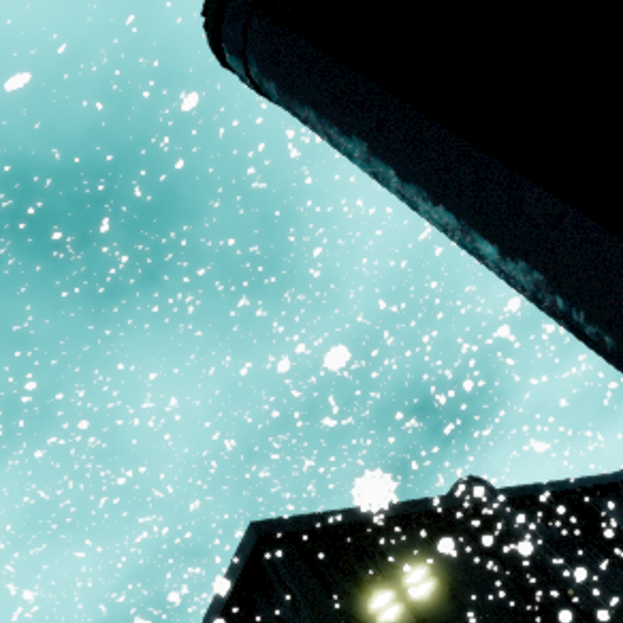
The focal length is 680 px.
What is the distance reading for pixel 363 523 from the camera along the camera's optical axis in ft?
88.3

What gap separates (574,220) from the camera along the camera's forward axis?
39.1 inches

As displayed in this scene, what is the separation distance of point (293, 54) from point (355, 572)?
25.9m

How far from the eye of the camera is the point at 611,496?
130 ft

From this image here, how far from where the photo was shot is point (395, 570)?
1033 inches

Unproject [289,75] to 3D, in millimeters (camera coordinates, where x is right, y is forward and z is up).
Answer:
(-47, 1596, 498)

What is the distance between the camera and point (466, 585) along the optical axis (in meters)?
27.1

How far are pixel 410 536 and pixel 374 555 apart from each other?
277cm

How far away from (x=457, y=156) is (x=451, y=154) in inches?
0.6

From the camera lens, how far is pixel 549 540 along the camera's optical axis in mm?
32748

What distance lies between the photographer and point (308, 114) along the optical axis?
1573 millimetres

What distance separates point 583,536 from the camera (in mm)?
34181

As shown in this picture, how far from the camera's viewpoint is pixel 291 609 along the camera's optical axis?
74.9ft

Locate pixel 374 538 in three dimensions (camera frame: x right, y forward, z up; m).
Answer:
(2.68, 27.48, -9.59)

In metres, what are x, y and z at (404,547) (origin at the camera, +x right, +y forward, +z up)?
(3.99, 27.79, -10.08)

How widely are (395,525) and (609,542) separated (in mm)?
13495

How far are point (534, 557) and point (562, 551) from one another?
508 centimetres
